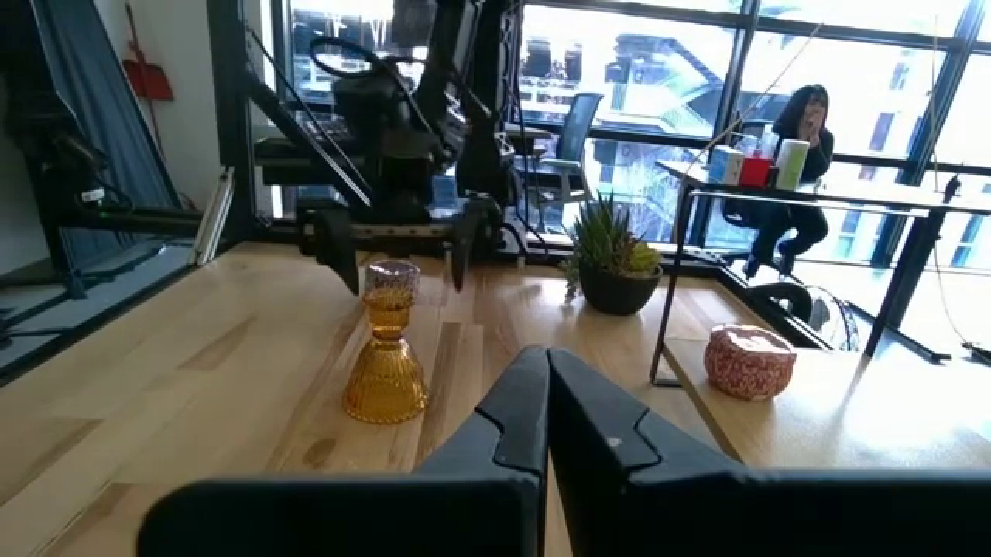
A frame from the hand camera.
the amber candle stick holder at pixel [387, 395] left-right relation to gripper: left
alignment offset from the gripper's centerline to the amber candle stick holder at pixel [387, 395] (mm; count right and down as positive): (-99, 162)
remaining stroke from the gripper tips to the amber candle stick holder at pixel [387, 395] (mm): 233
